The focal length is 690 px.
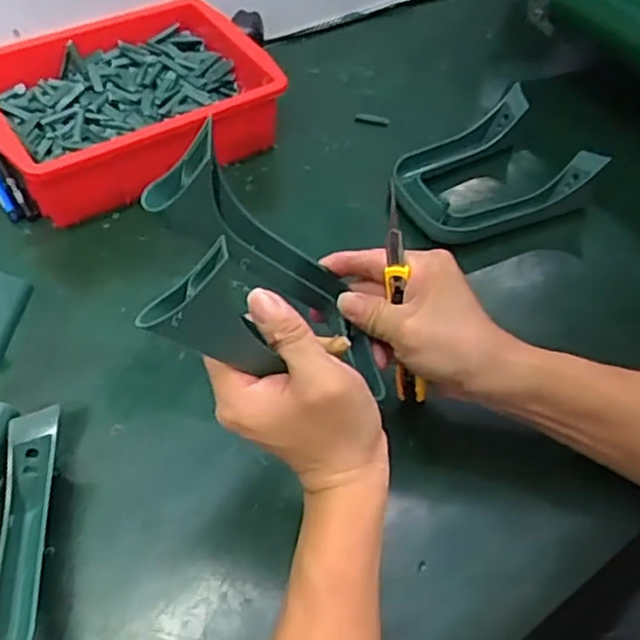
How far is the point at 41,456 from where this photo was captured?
42.0cm

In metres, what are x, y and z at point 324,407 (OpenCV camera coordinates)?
(0.002, 0.042, 0.328)

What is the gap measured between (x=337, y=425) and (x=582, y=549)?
0.215 meters

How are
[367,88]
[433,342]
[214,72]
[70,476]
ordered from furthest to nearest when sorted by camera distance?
[367,88]
[214,72]
[70,476]
[433,342]

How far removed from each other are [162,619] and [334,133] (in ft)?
1.576

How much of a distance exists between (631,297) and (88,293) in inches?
18.05

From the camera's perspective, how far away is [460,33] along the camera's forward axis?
839 millimetres

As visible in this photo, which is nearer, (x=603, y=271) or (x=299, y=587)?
(x=299, y=587)

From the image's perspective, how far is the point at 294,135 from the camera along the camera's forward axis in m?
0.683

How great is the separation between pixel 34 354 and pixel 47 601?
0.602 feet

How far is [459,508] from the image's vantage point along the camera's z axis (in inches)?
17.99

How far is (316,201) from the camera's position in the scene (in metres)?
0.621

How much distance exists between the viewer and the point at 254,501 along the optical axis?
0.446m

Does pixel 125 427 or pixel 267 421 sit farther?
pixel 125 427

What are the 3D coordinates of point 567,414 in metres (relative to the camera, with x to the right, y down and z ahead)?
(0.152, 0.058, 0.421)

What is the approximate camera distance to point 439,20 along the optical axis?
854 mm

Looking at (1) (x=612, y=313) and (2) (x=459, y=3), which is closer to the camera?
(1) (x=612, y=313)

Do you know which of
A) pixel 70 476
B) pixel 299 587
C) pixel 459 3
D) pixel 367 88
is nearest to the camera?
pixel 299 587

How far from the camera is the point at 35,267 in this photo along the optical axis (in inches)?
22.23

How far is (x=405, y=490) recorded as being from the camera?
1.512 ft

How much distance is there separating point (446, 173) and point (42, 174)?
1.183 feet

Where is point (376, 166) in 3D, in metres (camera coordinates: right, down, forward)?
(0.054, -0.148, 0.663)

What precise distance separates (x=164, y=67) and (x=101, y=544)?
0.469 meters
